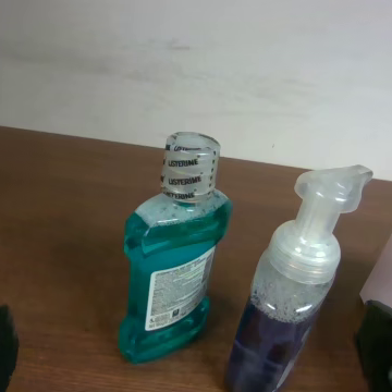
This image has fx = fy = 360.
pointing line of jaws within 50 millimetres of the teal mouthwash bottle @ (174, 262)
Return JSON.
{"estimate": false}
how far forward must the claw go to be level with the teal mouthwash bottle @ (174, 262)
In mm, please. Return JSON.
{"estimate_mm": 107}
